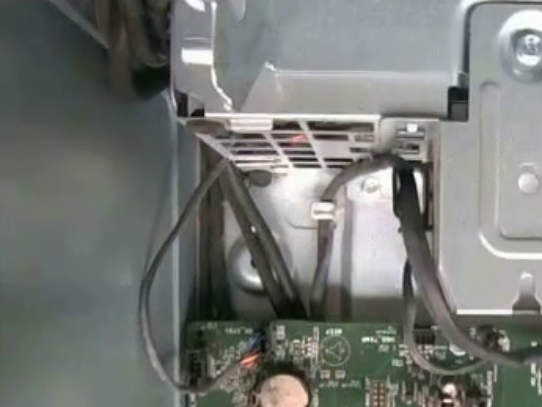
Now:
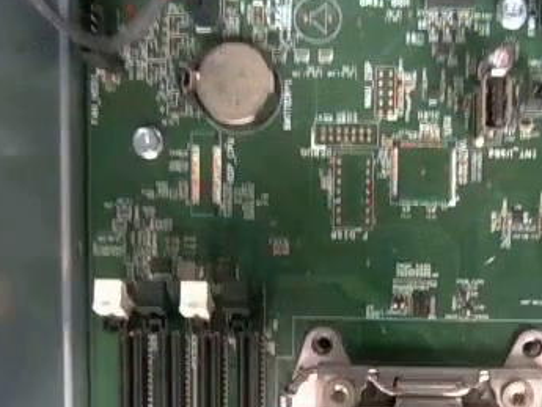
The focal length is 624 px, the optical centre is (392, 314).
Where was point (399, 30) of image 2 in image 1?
[387, 357]
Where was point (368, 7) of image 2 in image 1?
[367, 342]
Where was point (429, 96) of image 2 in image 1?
[406, 398]
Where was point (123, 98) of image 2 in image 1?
[211, 401]
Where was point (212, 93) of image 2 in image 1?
[269, 405]
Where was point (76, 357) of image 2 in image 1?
out of view
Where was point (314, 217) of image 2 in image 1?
out of view
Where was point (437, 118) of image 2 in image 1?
out of view
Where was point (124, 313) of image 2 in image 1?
out of view
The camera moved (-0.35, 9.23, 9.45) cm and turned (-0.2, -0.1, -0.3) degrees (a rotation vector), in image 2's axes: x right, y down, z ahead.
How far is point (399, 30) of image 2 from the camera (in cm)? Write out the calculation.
Match in image 1: (387, 357)
Lens distortion: small
Without the rotation = (387, 357) rotated by (0.2, 0.1, 0.3) degrees = (388, 355)
Parallax in y = 355 − 30 = 325 px
Pixels from centre = 355 − 314 = 41 px
Depth = (focal length × move down − pixels from centre × move ahead) ÷ parallax = (624 × 9.23 − 41 × 9.45) ÷ 325 = (5759.52 − 387.45) ÷ 325 = 5372.07 ÷ 325 = 16.5 cm
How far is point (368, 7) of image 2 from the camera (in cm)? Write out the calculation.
Match in image 1: (367, 342)
Lens distortion: small
Without the rotation = (367, 342) rotated by (0.2, 0.1, 0.3) degrees = (368, 340)
Parallax in y = 340 − 7 = 333 px
Pixels from centre = 340 − 314 = 26 px
Depth = (focal length × move down − pixels from centre × move ahead) ÷ parallax = (624 × 9.23 − 26 × 9.45) ÷ 333 = (5759.52 − 245.7) ÷ 333 = 5513.82 ÷ 333 = 16.6 cm
